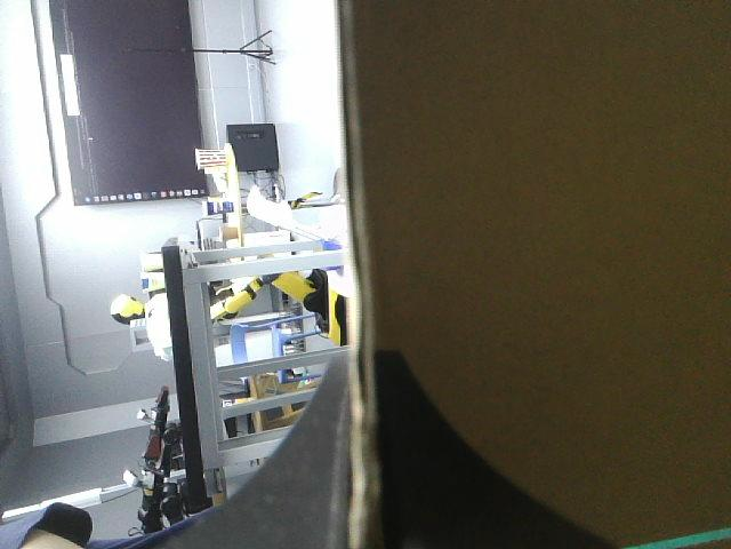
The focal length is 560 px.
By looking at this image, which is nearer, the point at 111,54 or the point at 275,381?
the point at 275,381

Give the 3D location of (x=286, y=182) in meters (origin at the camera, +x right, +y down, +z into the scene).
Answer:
(-0.748, -0.638, 5.624)

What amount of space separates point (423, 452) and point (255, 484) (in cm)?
2.3

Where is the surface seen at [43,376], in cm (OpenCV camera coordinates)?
(-336.1, 138.4, 605.2)

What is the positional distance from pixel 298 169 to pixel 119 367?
117.72 inches

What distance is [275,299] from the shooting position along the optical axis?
520.0 cm

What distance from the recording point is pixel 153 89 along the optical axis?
5.868m

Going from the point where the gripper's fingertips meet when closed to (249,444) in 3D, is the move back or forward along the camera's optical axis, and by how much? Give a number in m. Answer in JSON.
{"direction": "forward", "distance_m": 1.691}

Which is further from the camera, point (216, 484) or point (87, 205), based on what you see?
point (87, 205)

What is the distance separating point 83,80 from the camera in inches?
228.45

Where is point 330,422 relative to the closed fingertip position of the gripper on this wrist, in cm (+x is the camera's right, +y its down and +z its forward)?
(-0.6, -0.4, -3.2)

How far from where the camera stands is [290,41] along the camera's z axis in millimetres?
5039

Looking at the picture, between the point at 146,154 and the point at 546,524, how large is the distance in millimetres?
6331

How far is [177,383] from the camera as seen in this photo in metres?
1.658

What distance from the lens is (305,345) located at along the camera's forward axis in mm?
4662

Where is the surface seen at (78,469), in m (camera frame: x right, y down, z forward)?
(-2.578, 2.035, 5.204)

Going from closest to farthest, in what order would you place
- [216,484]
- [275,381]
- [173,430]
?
[216,484] < [173,430] < [275,381]

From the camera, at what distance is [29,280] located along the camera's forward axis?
593.6cm

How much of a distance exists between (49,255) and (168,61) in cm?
236.1

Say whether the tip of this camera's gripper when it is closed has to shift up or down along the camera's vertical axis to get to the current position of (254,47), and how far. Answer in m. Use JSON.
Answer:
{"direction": "up", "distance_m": 2.106}

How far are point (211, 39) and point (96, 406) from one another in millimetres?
4086

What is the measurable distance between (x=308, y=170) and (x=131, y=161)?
214.7 cm

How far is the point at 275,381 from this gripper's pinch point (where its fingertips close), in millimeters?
4201

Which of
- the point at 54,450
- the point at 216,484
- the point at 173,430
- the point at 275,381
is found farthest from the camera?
the point at 54,450

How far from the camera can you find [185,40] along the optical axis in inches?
230.89

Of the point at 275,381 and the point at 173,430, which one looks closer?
the point at 173,430

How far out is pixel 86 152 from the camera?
5.850 metres
